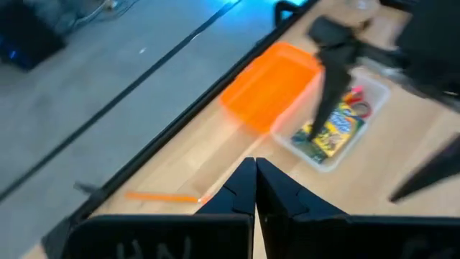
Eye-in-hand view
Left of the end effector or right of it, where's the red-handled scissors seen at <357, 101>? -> Right
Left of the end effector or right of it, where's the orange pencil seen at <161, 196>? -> Left
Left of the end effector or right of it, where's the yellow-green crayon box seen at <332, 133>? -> Right
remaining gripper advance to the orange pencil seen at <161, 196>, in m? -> 0.287 m
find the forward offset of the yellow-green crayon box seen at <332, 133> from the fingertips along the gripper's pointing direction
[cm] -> 29.0 cm
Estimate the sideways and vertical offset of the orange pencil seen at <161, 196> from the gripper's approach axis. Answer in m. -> Left 0.149 m, then down 0.219 m
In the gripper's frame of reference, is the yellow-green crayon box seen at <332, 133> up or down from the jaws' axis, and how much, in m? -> Down 0.088 m
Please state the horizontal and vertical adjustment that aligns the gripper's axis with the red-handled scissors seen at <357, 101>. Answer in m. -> Right 0.243 m, then down 0.046 m
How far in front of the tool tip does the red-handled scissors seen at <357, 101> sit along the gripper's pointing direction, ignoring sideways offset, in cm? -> 36.7 cm
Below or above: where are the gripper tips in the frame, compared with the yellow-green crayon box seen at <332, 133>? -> Below
